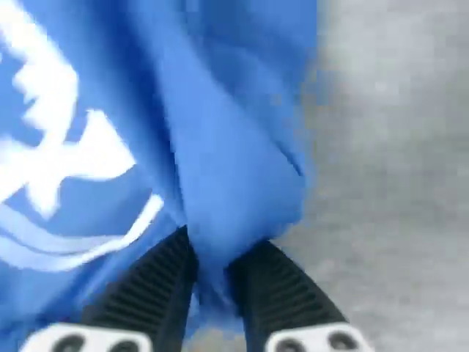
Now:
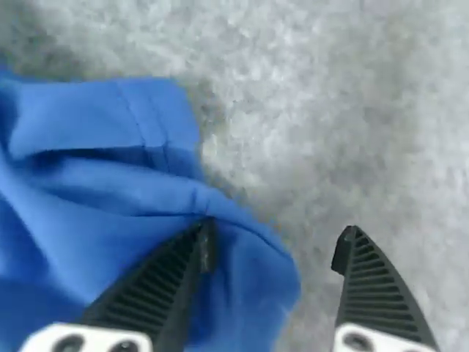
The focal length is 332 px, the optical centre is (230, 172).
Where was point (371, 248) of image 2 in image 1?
on the gripper
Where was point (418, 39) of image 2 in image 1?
out of view
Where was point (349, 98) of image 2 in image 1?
out of view
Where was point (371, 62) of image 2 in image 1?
out of view
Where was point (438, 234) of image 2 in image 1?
out of view
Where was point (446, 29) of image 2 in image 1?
out of view
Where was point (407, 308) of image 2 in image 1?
on the gripper
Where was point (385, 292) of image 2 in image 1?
on the gripper
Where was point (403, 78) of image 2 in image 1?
out of view
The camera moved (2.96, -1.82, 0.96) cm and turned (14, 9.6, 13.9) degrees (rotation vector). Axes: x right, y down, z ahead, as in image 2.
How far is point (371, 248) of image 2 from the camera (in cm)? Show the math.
In image 1: it moves with the camera, so can't triangulate
Depth ≈ 10.7 cm
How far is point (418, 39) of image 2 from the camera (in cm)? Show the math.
In image 1: out of view, so can't triangulate
Depth ≈ 13.7 cm
